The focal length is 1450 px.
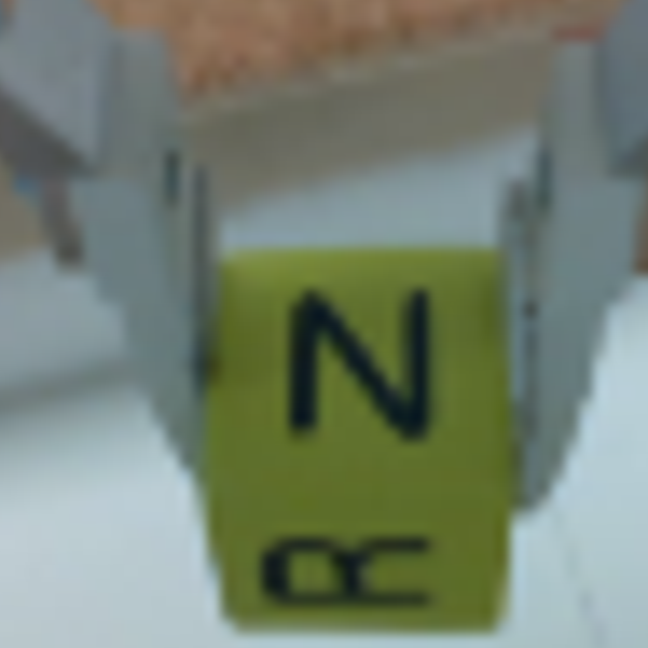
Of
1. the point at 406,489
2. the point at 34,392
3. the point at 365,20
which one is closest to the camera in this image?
the point at 406,489

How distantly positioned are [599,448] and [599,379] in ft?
0.065

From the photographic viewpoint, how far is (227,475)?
0.193m

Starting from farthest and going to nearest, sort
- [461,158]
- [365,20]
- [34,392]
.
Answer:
1. [34,392]
2. [461,158]
3. [365,20]

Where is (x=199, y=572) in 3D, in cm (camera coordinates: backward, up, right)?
(-36.3, -6.2, -3.1)

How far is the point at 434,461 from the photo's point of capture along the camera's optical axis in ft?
0.629

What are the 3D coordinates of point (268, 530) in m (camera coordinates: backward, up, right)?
(-0.197, -0.028, -0.008)

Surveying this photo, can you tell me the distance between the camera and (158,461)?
14.94 inches

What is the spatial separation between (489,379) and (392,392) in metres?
0.013

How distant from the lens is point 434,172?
350mm

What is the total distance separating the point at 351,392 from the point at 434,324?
0.049 ft

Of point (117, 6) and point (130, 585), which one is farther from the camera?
point (130, 585)

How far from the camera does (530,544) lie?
0.355m

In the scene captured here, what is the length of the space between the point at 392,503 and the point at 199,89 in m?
0.139

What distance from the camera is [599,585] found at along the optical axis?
1.141ft

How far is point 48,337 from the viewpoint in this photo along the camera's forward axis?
0.381 metres

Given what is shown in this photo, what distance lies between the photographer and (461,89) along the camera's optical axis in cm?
32.4

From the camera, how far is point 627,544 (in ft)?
1.156

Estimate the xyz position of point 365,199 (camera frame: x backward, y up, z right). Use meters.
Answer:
(-0.355, 0.030, 0.010)

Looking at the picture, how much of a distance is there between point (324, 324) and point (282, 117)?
0.432ft

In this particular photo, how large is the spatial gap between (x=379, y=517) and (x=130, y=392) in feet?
0.671

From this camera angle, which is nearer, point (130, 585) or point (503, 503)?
point (503, 503)

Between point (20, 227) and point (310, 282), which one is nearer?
point (310, 282)
